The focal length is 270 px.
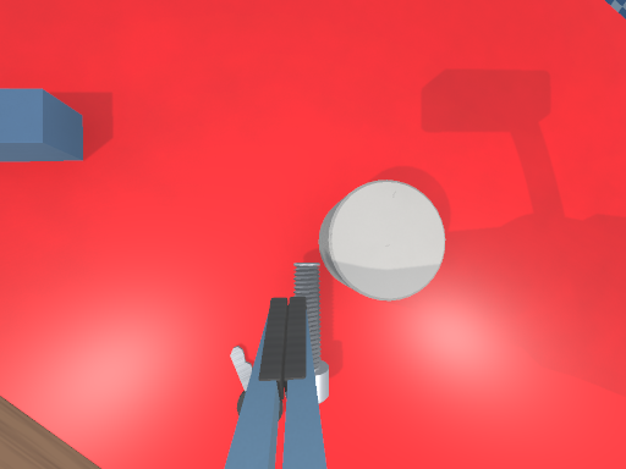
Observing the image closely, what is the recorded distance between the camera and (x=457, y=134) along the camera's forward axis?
0.187 m

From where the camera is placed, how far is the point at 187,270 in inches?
6.42

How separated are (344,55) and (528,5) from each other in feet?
0.475

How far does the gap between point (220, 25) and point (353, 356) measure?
8.82 inches

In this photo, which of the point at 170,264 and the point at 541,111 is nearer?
the point at 170,264

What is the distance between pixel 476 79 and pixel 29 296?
30.8cm

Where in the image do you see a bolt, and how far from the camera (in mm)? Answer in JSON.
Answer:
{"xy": [311, 290], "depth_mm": 153}

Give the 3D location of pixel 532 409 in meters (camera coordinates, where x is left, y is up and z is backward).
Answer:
(-0.146, -0.117, -0.183)

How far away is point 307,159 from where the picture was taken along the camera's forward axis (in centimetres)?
17.5

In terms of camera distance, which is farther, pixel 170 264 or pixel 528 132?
pixel 528 132

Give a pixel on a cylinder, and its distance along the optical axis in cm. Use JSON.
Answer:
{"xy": [383, 241], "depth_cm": 13.6}

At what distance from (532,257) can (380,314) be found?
0.114 meters

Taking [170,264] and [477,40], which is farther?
[477,40]

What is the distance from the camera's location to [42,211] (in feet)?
0.512

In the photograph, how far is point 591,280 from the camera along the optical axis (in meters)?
0.192

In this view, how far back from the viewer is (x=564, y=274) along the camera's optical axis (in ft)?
0.625

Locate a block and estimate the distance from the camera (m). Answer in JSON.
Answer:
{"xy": [38, 127], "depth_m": 0.132}

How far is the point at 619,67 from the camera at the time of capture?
0.204 m

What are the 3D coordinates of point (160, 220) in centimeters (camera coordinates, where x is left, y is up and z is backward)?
(9.0, 0.8, -16.3)

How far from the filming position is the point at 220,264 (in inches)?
6.51
